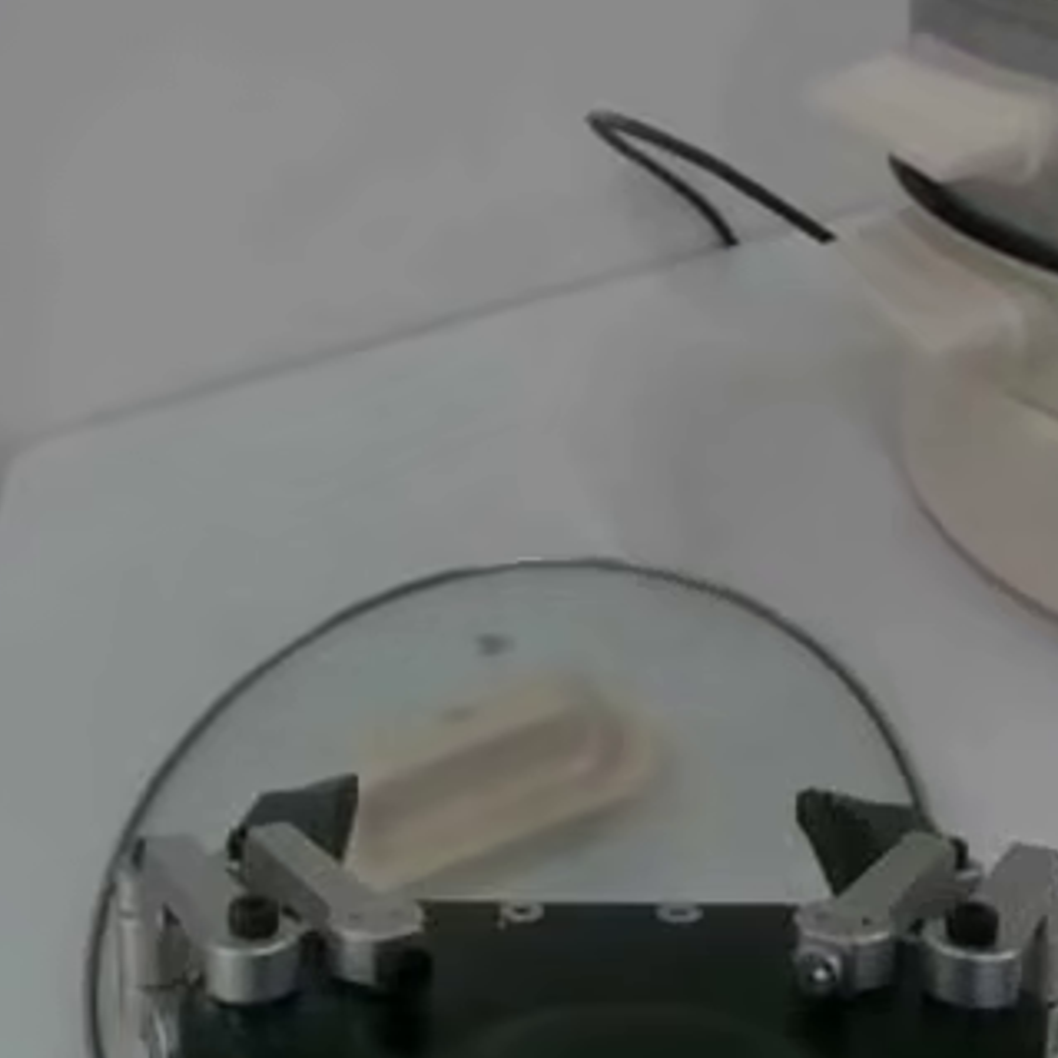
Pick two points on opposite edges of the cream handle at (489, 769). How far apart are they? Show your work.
True span ≈ 4.7 cm
Edge pixels: (464, 705), (519, 844)
Span in pixels = √((519 − 464)² + (844 − 705)²) = 149 px
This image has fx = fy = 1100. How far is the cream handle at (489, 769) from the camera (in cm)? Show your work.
Depth = focal length × true span / span in pixels = 1100 × 4.7 / 149 = 34.7 cm
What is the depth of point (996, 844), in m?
0.34
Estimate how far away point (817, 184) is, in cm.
68.3
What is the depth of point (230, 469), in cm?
58.7
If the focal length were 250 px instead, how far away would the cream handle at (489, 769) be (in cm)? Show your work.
Depth = focal length × true span / span in pixels = 250 × 4.7 / 149 = 7.9 cm
